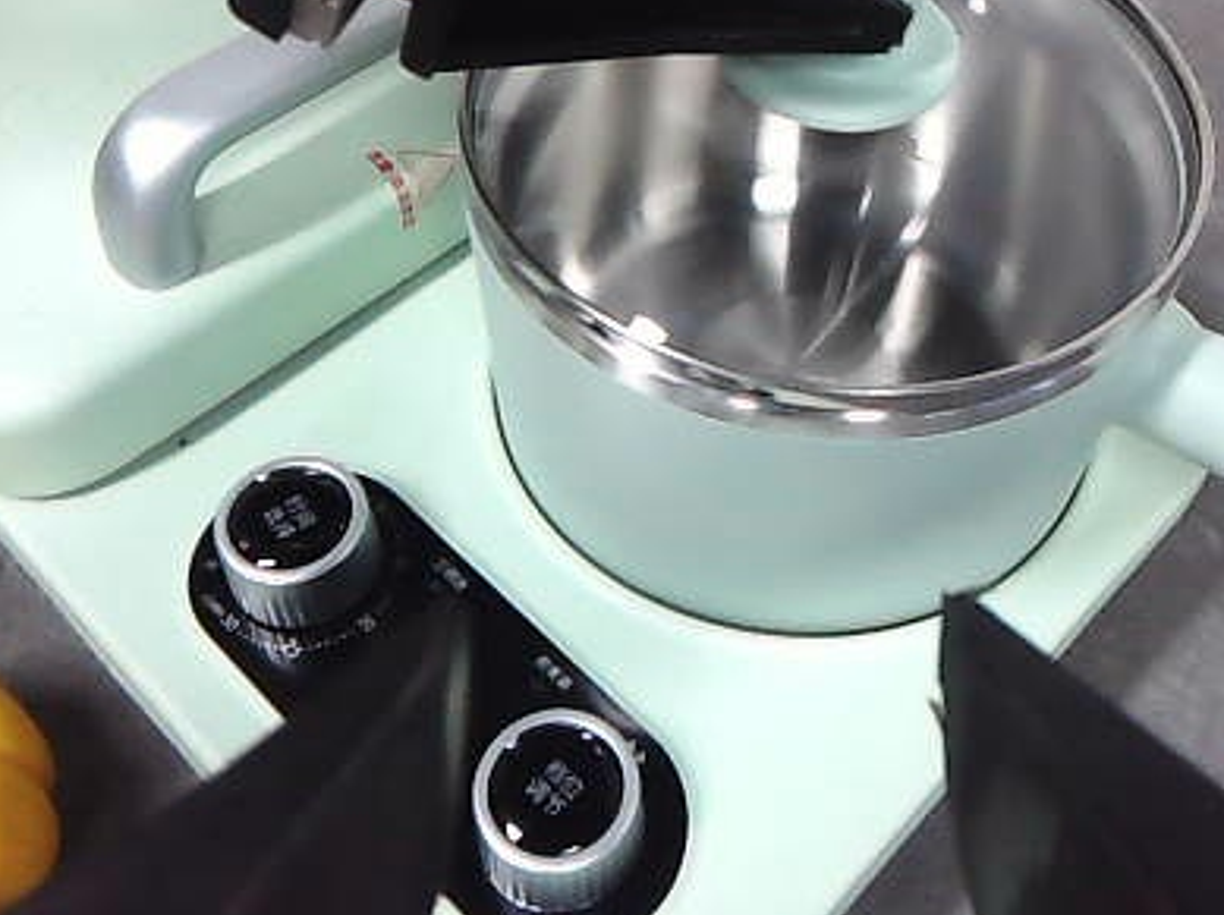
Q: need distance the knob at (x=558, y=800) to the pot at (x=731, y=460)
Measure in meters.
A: 0.075 m
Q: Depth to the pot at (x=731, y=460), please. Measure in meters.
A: 0.276 m
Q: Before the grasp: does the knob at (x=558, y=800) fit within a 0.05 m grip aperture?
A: Yes
